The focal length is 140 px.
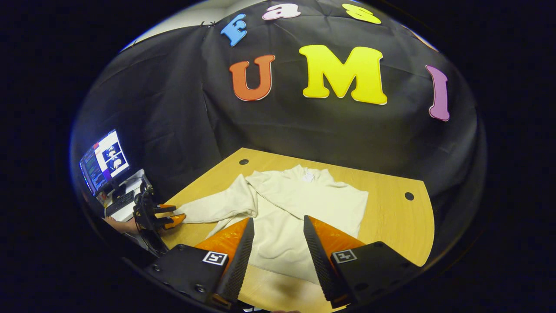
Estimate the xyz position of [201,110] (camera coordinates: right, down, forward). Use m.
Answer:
(-0.566, -0.414, 0.852)

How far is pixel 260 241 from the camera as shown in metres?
0.320

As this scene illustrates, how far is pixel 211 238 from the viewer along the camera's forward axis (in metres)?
0.093

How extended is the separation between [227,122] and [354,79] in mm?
818

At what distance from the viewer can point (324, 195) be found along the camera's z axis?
0.462 meters

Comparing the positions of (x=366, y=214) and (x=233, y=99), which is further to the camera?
(x=233, y=99)

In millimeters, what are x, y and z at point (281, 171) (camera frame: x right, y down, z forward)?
(15, 59, 659)

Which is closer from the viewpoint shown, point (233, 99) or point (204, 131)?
point (233, 99)

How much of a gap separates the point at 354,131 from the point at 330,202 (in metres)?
0.359

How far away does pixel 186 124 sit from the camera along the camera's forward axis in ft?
2.660

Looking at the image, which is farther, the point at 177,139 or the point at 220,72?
the point at 177,139

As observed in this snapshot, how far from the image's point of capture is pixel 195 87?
2.417 feet

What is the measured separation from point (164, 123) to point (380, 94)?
1.231 meters

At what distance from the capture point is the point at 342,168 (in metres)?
0.627

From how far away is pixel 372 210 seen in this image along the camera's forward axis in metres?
0.374

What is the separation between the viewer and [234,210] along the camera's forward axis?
1.407 feet

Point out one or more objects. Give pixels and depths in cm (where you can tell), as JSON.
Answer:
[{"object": "long sleeve", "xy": [213, 208], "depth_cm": 45.1}, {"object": "table", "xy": [399, 225]}, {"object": "sweatshirt", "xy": [312, 204], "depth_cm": 42.9}, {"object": "monitor", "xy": [104, 161]}]

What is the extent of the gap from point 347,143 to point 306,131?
20.9 cm
